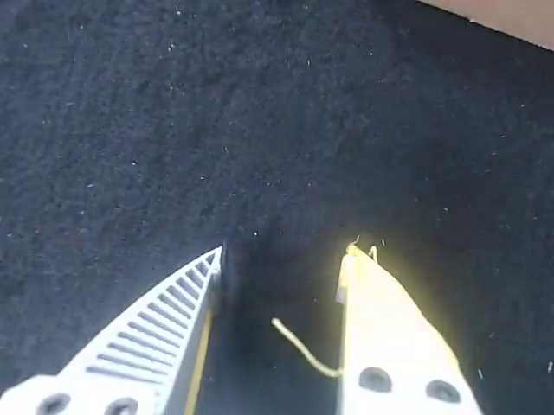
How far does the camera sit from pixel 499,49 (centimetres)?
16.1 cm
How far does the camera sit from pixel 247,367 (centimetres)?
13.1 cm
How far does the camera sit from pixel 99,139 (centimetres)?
14.6 cm
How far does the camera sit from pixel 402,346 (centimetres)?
8.7 cm
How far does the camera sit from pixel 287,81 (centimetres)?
15.1 cm
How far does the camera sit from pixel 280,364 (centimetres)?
13.2 cm
